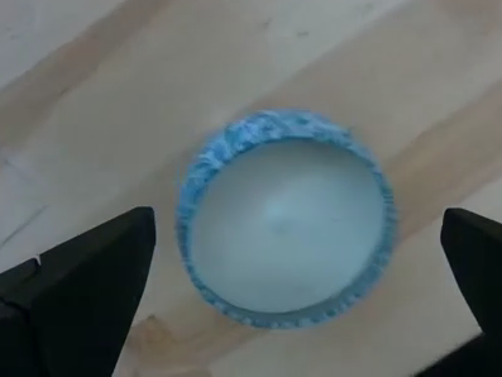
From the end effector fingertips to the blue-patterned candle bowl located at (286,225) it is 4 millimetres.
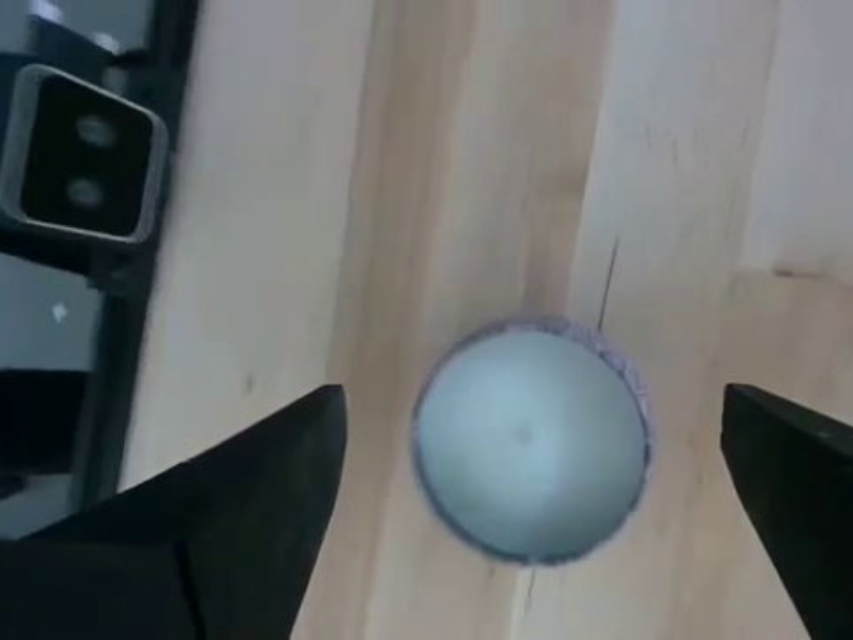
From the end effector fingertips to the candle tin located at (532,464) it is 37 millimetres.
